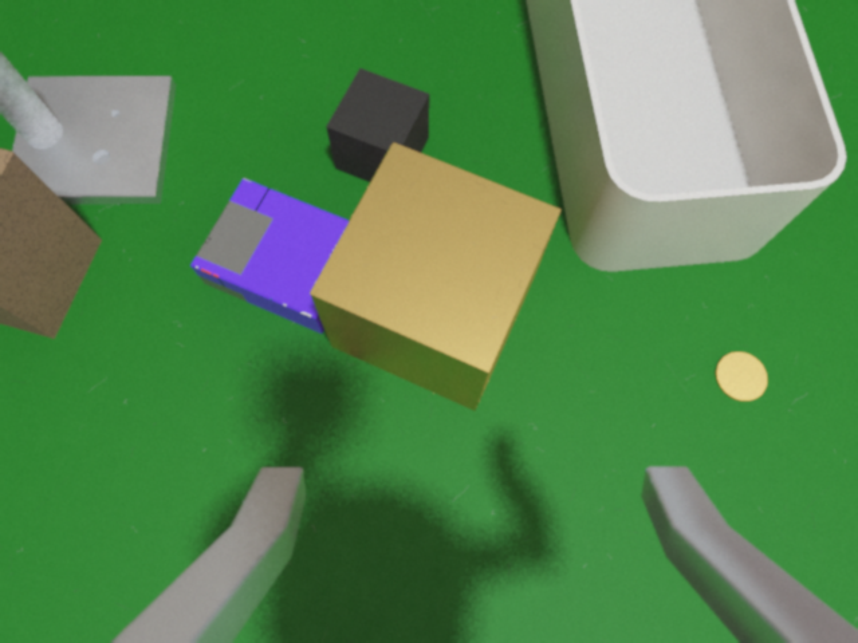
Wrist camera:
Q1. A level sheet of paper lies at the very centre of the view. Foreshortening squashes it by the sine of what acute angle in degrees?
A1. 71

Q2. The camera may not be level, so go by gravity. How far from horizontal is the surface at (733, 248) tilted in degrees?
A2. 90

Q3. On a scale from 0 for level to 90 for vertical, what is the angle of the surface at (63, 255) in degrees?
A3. 90

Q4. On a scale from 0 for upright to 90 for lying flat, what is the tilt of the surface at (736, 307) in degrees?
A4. 90

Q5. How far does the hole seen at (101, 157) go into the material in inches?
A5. 0.2

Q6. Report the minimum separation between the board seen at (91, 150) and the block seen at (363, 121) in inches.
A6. 3.5

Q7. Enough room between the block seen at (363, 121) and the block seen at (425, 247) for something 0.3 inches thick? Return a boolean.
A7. true

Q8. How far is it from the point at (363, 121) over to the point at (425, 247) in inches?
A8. 3.6

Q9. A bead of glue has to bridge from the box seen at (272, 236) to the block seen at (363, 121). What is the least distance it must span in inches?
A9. 1.3

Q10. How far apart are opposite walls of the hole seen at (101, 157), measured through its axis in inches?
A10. 0.3

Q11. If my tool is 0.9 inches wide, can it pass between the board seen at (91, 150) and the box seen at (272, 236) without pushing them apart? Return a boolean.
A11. true

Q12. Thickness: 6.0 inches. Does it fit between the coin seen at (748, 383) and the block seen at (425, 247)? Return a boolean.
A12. false

